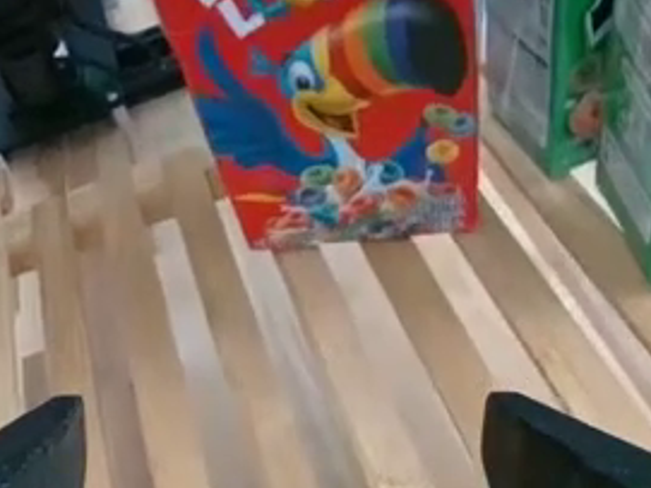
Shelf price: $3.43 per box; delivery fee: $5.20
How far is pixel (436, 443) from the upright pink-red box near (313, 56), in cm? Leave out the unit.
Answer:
10.5
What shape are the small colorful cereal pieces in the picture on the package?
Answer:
Rings
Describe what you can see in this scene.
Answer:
A red cereal box with a cartoon toucan on it stands on a wooden surface made of light and darker strips. Green and grey boxes are at the right, and some black equipment is at the upper left. Two dark gripper fingers show at the bottom corners.
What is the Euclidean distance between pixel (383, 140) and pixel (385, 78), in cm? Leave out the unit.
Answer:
2.1
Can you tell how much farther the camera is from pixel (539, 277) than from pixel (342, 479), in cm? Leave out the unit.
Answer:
3.3
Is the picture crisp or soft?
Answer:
It is fairly soft and blurry, with little fine detail.
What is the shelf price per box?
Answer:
$3.43 per box
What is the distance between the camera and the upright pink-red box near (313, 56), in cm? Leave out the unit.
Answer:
20.3
